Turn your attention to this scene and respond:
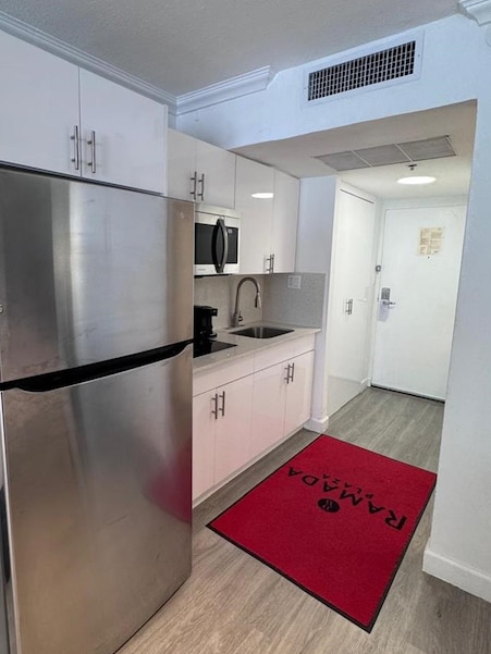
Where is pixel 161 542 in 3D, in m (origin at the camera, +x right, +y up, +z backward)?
(-0.35, -0.88, -1.58)

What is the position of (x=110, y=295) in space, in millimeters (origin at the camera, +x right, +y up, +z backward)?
(-450, 107, -1209)

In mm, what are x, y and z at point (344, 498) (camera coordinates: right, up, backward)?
(604, -1073, -2522)

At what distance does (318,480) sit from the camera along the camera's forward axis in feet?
8.82

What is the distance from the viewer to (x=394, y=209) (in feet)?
14.1

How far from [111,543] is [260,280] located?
250cm

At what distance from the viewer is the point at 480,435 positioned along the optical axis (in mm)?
1830

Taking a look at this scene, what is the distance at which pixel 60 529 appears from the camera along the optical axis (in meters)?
1.19

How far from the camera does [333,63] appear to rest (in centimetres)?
193

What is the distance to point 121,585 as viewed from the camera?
1427 mm

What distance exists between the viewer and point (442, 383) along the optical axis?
4252 mm

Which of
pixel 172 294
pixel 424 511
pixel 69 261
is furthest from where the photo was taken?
pixel 424 511

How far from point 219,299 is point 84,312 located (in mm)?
1938

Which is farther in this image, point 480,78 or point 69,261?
point 480,78

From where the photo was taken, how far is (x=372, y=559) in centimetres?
206

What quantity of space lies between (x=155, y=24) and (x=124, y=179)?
29.3 inches

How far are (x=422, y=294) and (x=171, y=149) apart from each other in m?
3.34

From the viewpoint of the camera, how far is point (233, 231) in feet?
7.97

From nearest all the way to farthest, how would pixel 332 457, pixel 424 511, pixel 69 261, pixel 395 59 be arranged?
pixel 69 261
pixel 395 59
pixel 424 511
pixel 332 457

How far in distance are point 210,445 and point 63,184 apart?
1.68m

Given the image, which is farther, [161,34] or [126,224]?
[161,34]

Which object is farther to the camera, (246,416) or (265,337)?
(265,337)

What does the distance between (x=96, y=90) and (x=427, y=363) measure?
4114 mm
